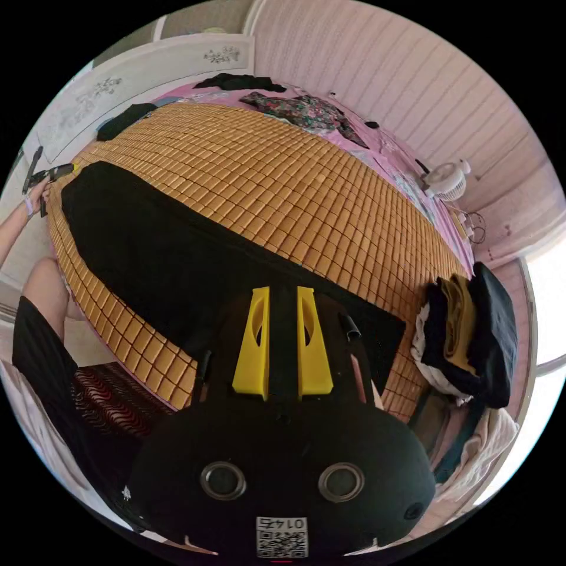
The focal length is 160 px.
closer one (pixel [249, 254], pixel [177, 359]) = Pixel [177, 359].
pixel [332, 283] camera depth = 27.1 cm.
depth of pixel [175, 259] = 22.6 cm.
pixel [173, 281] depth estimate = 21.6 cm.
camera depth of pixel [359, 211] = 34.5 cm.
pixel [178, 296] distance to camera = 21.2 cm.
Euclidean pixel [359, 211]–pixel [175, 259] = 39.4 cm.
